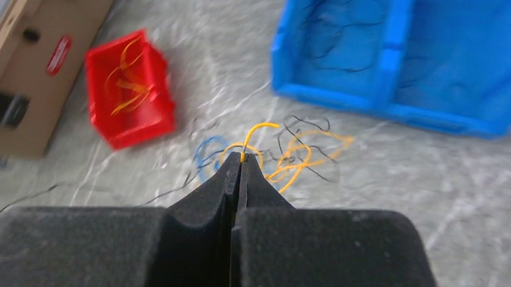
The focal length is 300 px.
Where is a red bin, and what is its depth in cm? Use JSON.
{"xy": [132, 107], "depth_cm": 55.9}
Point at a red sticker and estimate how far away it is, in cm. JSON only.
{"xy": [64, 45], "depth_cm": 55.6}
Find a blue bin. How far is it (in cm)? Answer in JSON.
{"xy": [426, 66], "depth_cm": 45.5}
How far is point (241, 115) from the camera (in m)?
0.51
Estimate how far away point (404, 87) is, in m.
0.45
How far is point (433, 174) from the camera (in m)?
0.41
